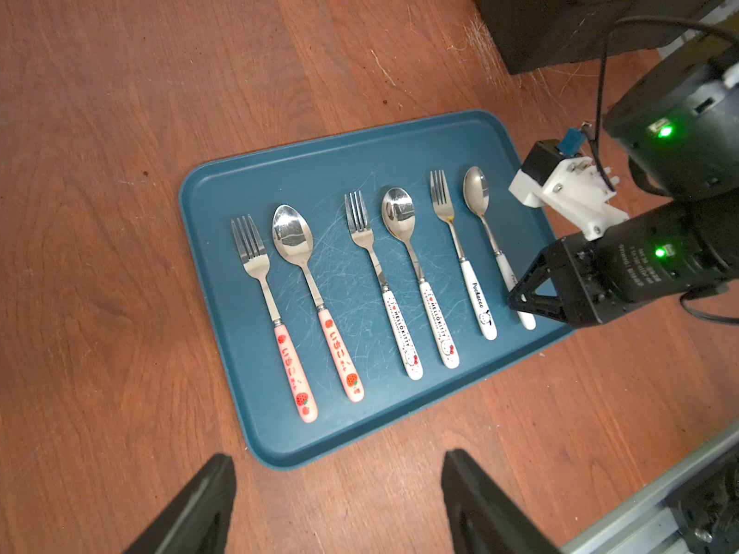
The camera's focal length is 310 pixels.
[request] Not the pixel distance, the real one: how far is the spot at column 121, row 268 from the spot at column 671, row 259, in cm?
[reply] About 42.4 cm.
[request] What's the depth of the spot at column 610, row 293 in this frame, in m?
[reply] Somewhere near 0.272 m.
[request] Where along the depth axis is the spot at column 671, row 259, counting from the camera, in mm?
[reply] It's 232 mm away.
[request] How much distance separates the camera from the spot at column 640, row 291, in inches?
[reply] It's about 9.9 in away.
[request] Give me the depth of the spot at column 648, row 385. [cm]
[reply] Maybe 39.3 cm.
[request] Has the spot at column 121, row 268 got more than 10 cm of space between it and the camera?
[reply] Yep.
